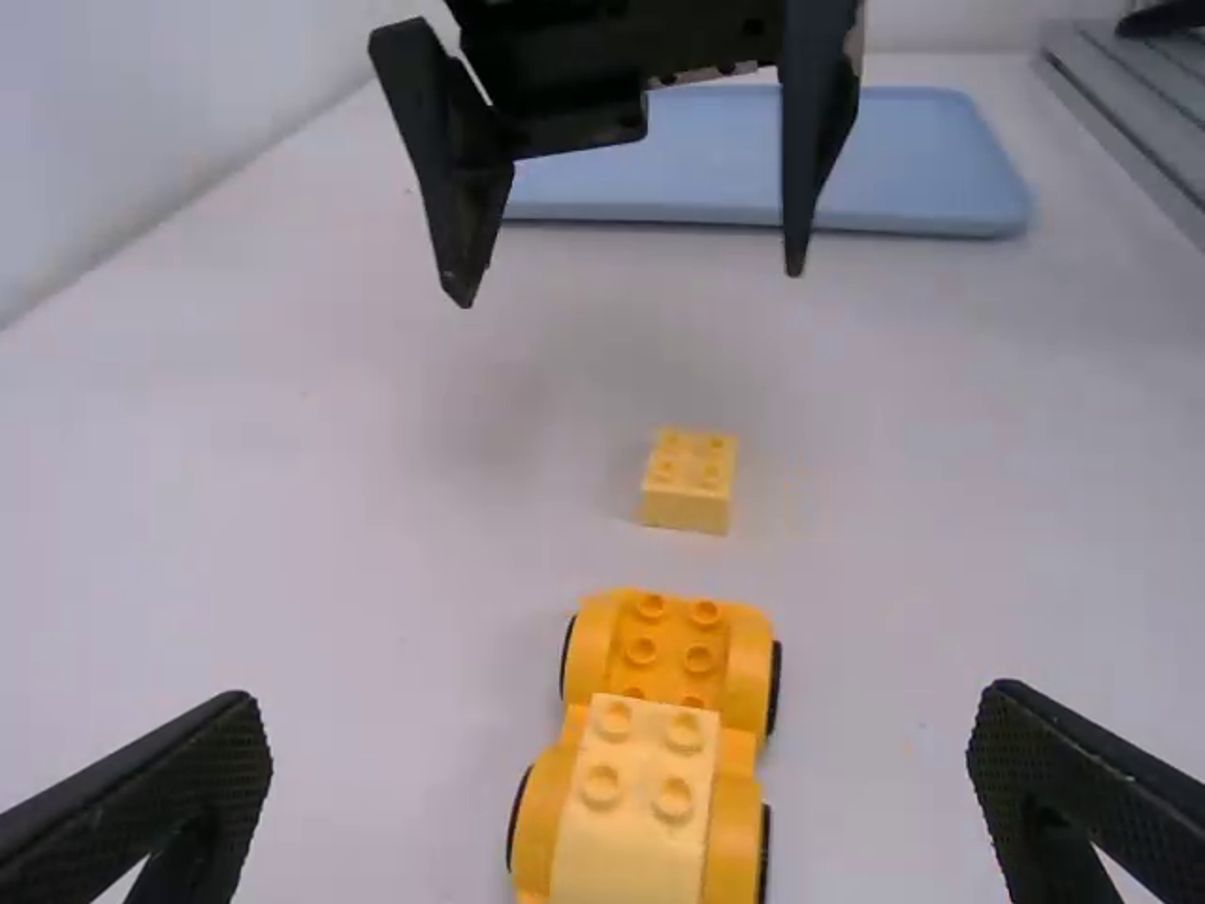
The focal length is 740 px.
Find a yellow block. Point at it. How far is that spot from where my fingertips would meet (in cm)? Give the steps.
Where the fingertips would meet: pixel (622, 725), depth ≈ 9.5 cm
Yellow block: pixel (691, 466), depth ≈ 27.4 cm
Ahead = object depth - fingertip depth = 27.4 - 9.5 = 17.9 cm
Right of the fingertips ≈ 2.7 cm
Down from the fingertips ≈ -3.2 cm
Distance = √(ahead² + right² + down²) = √(17.9² + 2.7² + (-3.2)²) = 18.4 cm
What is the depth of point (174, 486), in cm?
30.5
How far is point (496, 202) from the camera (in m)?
0.25
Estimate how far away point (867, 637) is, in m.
0.24
